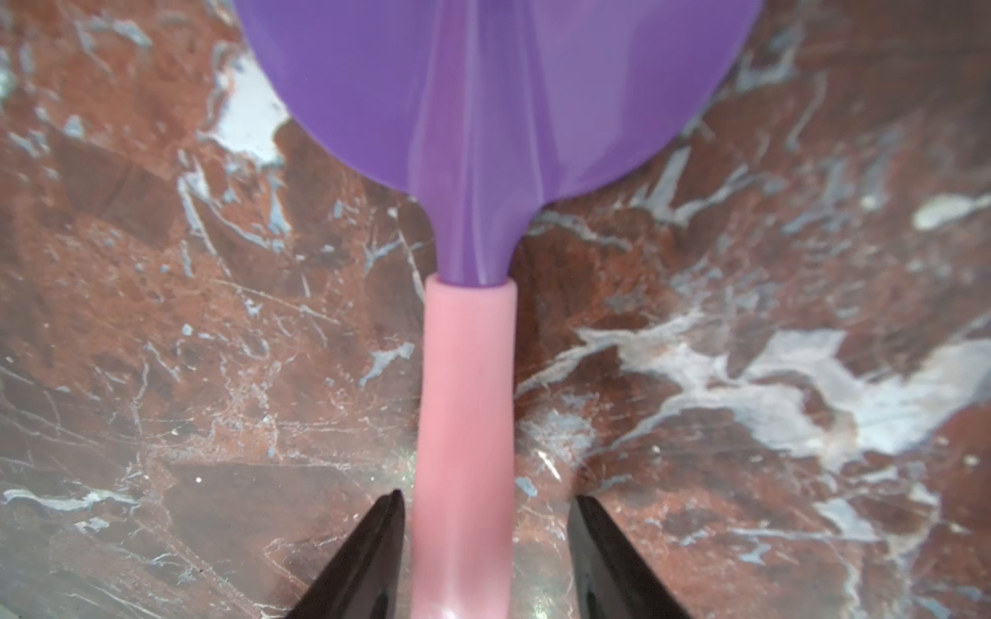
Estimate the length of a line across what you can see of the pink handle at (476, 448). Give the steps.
Physical size ≈ 2.0 cm
Endpoints: (417, 447), (514, 450)
Size in the image = √((514 - 417)² + (450 - 447)²) = 97 px
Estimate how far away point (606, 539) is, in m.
0.074
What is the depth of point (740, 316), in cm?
6.7
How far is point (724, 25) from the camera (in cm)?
4.2
